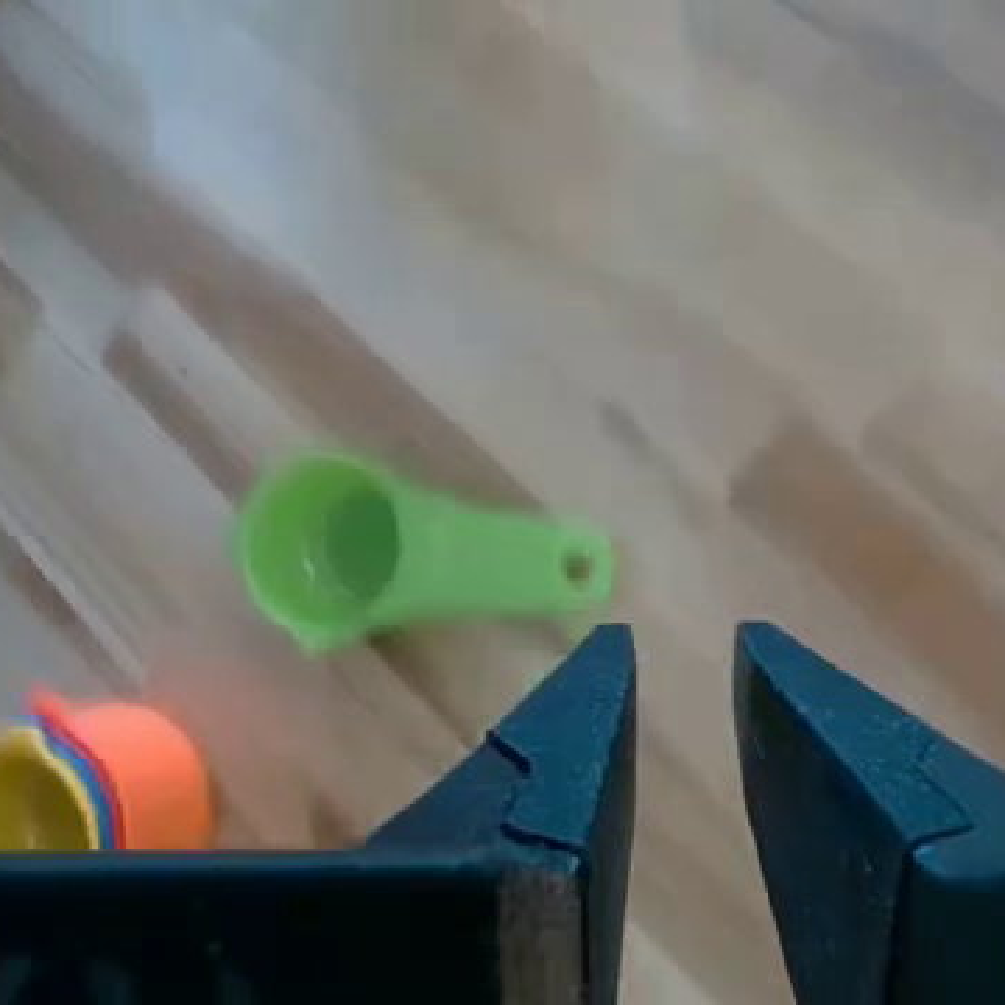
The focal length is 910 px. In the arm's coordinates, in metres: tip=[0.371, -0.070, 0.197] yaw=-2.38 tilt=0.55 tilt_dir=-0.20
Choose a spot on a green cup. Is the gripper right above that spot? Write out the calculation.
Green cup: at (425, 559)
Going straight down, the gripper lands at: (843, 610)
Error right in the picture ≈ -0.134 m
Error up in the picture ≈ 0.016 m
Picture right, in the arm's axes = (cos(yaw), sin(yaw)) = (cos(-2.38), sin(-2.38)) = (-0.724, -0.690)
Picture up, in the arm's axes = (-sin(yaw), cos(yaw)) = (0.690, -0.724)
Move = error right · picture right + error up · picture up = -0.134 · (-0.724, -0.690) + 0.016 · (0.690, -0.724) = (0.108, 0.081) m
New position = tip + move = (0.371, -0.070) + (0.108, 0.081) = (0.479, 0.011) m
Distance to move = √(0.108² + 0.081²) = 0.135 m
Lined up (within 0.02 m)? 0.135 ≥ 0.02, so no
